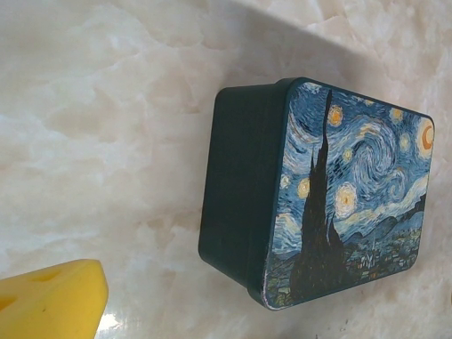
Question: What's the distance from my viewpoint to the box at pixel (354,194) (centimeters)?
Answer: About 22.7 cm.

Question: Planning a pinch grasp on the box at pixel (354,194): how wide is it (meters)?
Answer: roughly 0.127 m

